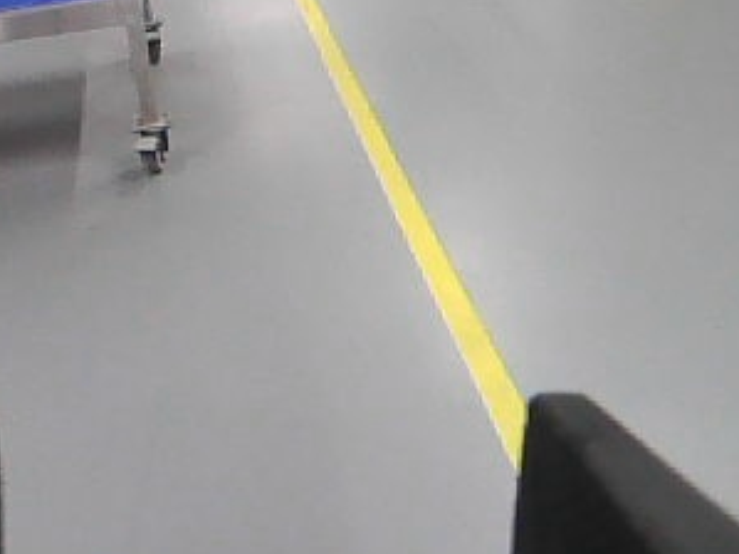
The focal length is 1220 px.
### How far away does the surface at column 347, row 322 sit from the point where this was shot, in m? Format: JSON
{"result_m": 2.045}

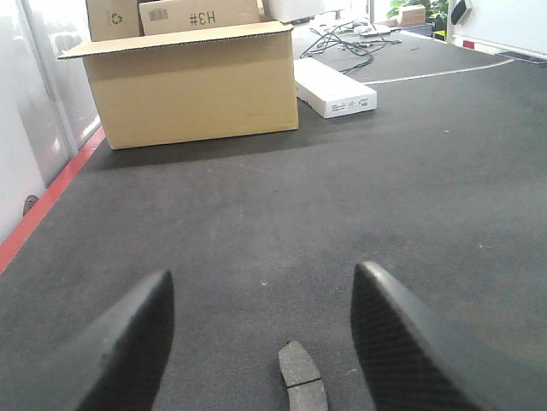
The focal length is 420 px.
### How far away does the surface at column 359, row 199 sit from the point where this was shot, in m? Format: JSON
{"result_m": 0.680}

